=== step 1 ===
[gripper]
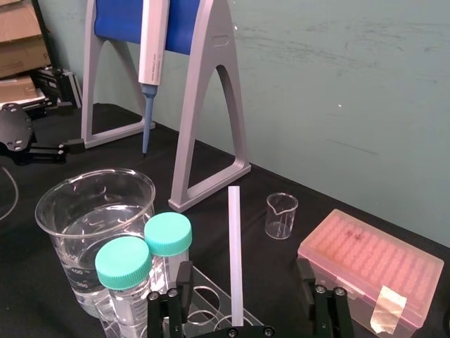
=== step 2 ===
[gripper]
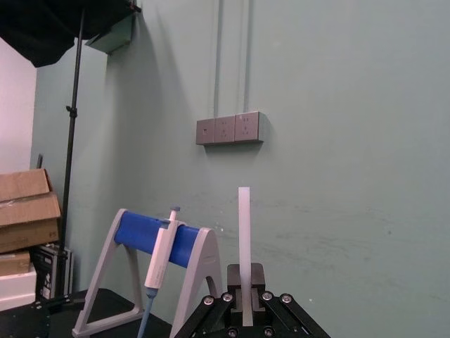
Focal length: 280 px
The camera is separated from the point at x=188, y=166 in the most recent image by 104.8 cm.
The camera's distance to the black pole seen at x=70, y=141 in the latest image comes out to 108.6 cm.
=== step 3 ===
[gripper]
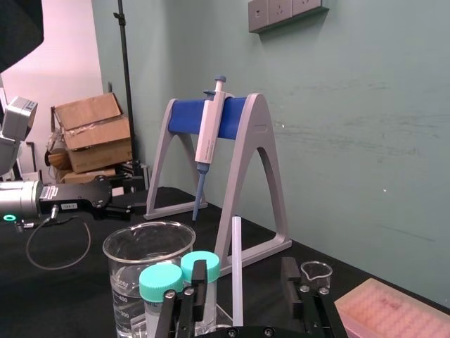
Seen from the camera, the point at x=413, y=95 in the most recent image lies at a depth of 56.5 cm.
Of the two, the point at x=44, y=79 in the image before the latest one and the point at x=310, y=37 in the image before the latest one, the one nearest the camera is the point at x=310, y=37 in the image before the latest one.
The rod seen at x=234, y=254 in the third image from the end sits 15.6 cm from the camera.
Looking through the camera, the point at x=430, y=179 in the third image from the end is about 56.9 cm away.
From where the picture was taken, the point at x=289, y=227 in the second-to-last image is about 77.4 cm away.
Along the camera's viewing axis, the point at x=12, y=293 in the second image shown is 142.8 cm out.
